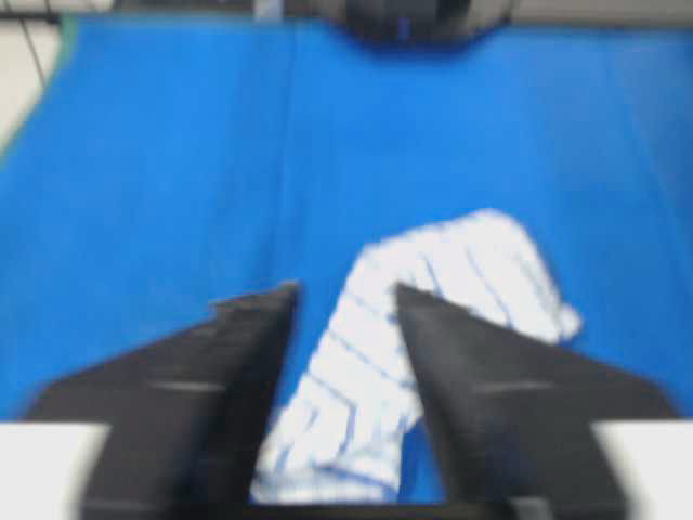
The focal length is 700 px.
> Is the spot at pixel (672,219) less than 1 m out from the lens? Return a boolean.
true
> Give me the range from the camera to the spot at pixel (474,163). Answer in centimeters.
54.9 cm
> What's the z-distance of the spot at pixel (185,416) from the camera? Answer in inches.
3.2 in
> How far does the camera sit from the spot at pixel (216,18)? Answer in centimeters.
70.4 cm
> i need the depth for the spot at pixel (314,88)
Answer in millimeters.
621 mm
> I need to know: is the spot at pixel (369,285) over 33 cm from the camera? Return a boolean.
true
